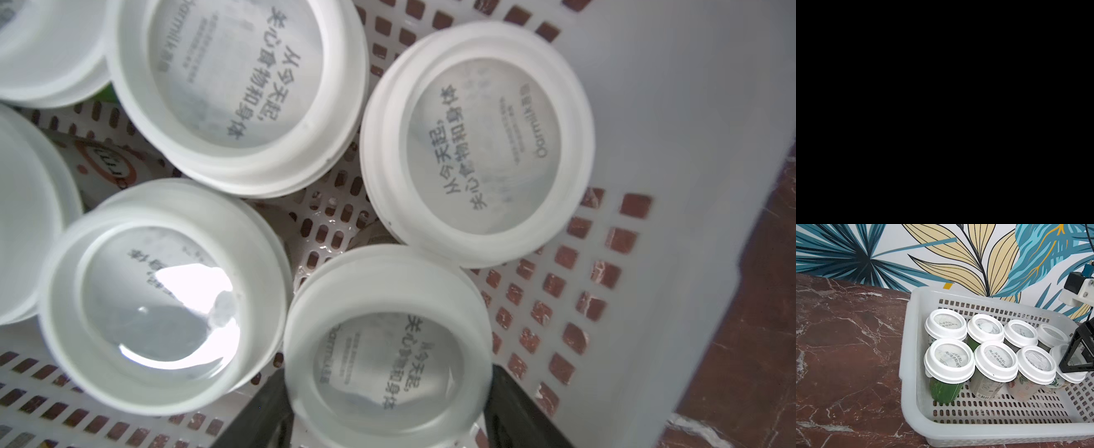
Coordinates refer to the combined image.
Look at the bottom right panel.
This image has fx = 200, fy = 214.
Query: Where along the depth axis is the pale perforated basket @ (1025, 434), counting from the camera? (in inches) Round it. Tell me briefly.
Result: 7 inches from the camera.
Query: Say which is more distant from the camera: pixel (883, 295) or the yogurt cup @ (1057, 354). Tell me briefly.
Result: Pixel (883, 295) lies farther out.
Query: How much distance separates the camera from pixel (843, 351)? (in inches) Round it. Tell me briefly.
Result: It's about 14 inches away.
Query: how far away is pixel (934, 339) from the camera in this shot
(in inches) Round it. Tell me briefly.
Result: Somewhere near 13 inches.
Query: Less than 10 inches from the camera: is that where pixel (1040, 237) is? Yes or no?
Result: no
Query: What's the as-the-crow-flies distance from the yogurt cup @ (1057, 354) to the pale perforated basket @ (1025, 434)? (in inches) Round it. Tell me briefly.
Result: Roughly 8 inches.
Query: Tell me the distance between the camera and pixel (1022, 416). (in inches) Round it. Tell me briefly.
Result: Depth: 13 inches.
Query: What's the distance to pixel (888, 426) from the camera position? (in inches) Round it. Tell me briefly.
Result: Approximately 11 inches.
